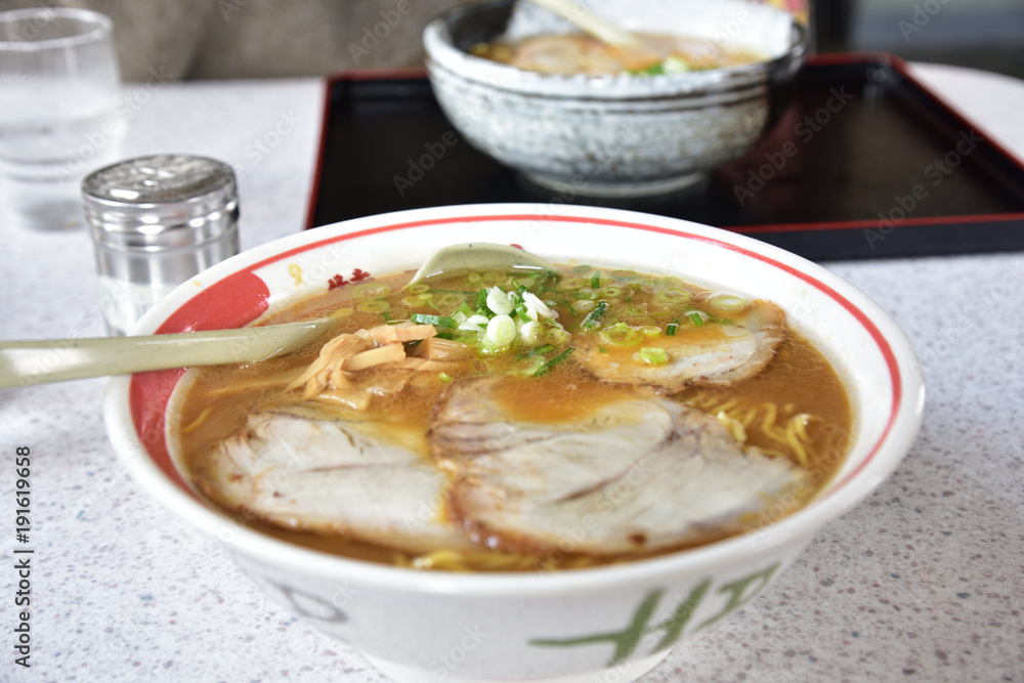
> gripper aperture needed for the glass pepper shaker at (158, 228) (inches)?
Looks like 1.9 inches.
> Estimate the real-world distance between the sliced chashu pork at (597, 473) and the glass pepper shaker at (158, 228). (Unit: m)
It's about 0.195 metres.
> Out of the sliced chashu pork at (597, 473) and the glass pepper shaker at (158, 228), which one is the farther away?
The more distant is the glass pepper shaker.
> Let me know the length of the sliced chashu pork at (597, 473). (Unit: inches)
Probably 3.4 inches.
